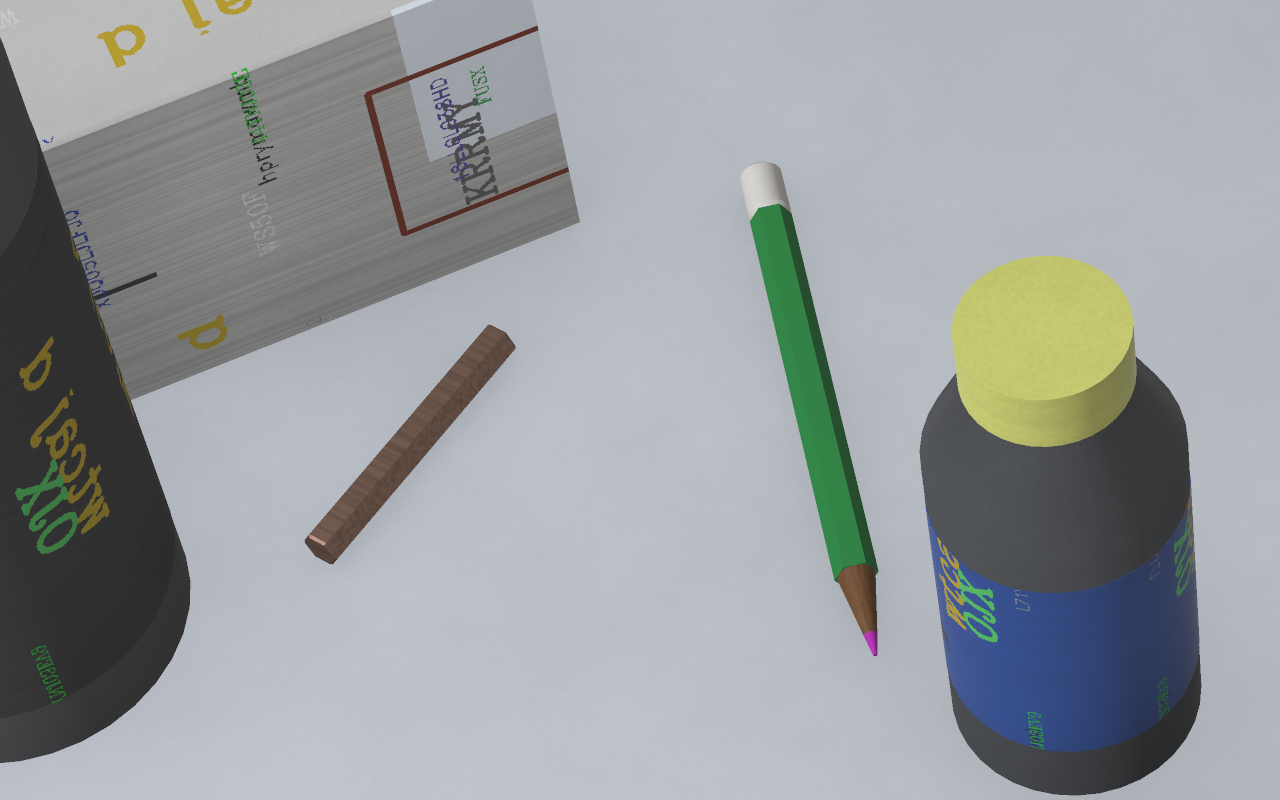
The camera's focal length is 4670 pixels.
<question>What's the z-distance of the surface at (126, 565) from the camera?</question>
<answer>85.9 centimeters</answer>
<question>What is the depth separation between the bottle at (1061, 534) and the surface at (466, 407), the farther of the two?</question>
<answer>13.3 centimeters</answer>
<question>What distance separates the bottle at (1061, 534) from the surface at (1237, 639)?</question>
<answer>9.0 centimeters</answer>
